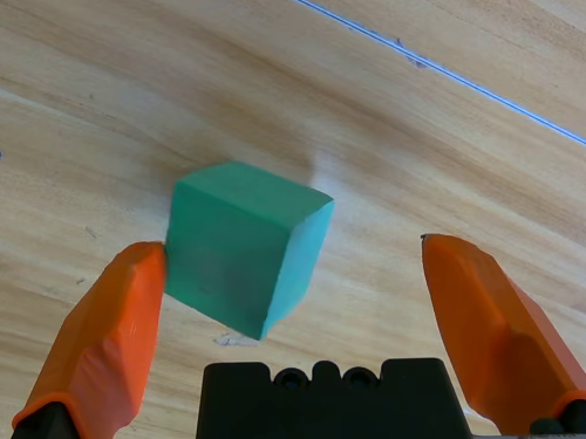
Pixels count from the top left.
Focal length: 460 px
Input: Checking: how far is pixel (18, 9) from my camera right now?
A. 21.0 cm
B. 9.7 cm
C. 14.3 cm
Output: C.
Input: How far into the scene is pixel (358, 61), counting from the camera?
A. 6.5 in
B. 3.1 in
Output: A.
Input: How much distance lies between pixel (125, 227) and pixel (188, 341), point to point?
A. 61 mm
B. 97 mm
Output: A.
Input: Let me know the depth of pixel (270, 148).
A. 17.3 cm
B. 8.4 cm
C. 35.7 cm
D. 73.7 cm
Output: A.
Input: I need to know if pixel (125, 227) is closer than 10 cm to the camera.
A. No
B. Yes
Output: A.
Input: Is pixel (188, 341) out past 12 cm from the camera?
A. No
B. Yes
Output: B.
